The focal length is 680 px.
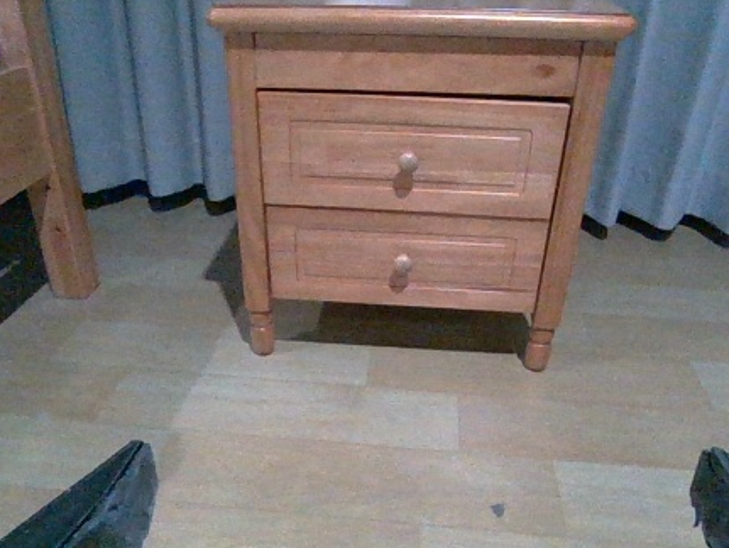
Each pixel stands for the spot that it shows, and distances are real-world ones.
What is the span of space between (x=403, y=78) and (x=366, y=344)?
1.406 ft

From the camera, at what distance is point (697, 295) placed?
3.973ft

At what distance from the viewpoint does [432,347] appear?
3.441ft

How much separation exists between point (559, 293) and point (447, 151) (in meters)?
0.241

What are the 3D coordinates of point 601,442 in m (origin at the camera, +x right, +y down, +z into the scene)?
(0.304, 0.216, 0.852)

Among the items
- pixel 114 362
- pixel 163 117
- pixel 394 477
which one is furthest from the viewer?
pixel 163 117

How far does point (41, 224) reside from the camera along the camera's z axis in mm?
1069

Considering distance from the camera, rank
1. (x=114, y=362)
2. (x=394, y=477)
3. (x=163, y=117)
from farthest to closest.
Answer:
1. (x=163, y=117)
2. (x=114, y=362)
3. (x=394, y=477)

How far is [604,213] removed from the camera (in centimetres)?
131.4

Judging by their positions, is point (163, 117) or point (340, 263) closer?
point (340, 263)

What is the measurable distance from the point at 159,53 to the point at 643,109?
0.855 m

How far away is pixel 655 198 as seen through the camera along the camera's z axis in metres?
1.293

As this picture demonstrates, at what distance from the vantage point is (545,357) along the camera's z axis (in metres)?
0.957

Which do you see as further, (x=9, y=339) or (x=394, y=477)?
(x=9, y=339)

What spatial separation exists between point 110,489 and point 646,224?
153.9 centimetres

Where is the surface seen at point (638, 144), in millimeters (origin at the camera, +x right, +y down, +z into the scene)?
(498, -233, 1247)

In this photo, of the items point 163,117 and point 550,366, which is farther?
point 163,117

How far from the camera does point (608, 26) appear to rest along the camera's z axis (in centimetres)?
75.3

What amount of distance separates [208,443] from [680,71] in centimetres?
97.4

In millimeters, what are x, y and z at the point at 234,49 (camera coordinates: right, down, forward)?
(-150, -256, 797)

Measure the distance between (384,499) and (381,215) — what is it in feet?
1.148

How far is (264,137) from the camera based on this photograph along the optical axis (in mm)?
840

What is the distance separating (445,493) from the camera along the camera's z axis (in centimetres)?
76.5
